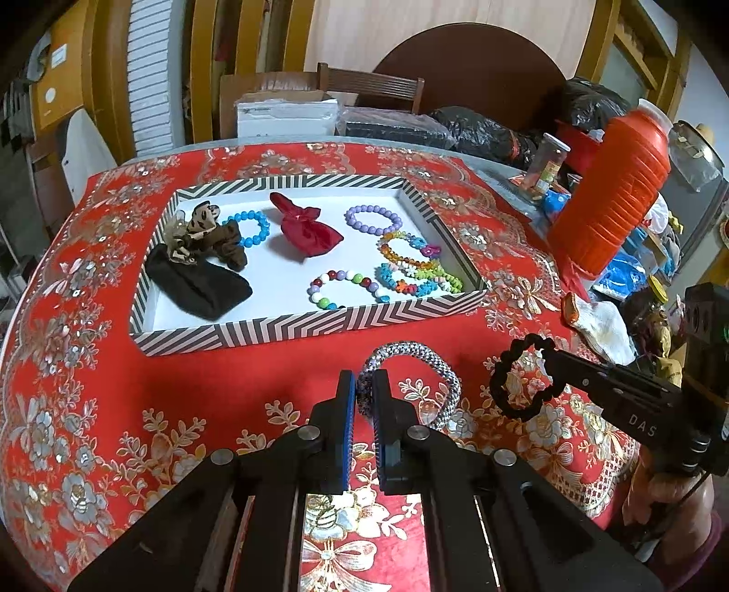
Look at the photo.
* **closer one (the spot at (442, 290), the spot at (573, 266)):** The spot at (442, 290)
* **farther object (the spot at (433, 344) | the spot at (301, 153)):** The spot at (301, 153)
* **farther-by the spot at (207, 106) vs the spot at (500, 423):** 50.7 centimeters
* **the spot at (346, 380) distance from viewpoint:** 11.2 centimeters
